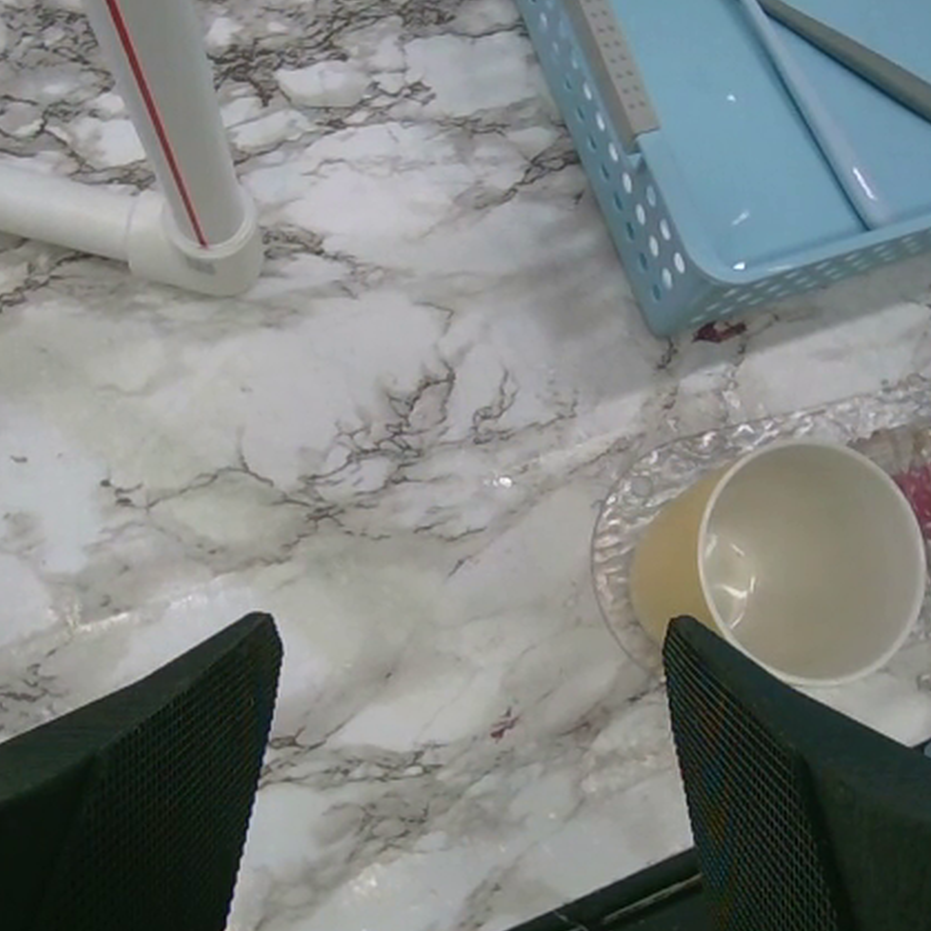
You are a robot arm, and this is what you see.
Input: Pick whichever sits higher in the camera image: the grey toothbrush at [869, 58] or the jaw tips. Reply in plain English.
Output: The grey toothbrush at [869, 58] is higher in the camera image.
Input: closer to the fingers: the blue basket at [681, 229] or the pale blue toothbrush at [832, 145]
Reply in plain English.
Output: The nearer one: the blue basket.
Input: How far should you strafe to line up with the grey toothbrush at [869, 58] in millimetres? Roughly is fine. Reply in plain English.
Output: About 186 millimetres to the right.
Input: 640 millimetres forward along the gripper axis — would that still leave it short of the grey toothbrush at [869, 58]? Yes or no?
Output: no
